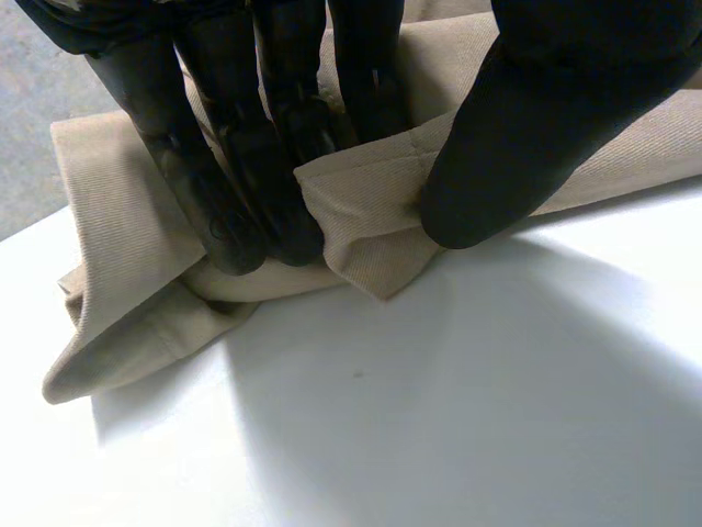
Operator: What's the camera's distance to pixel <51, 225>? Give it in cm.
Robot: ~51.1 centimeters
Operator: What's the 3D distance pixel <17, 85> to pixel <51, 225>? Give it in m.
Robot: ~0.168 meters
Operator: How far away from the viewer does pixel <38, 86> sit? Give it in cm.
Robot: ~50.9 centimeters
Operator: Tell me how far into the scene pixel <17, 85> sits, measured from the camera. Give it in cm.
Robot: ~50.2 centimeters
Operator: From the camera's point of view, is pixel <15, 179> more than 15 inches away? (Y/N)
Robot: Y
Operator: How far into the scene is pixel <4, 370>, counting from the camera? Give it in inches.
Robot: ~11.7 inches
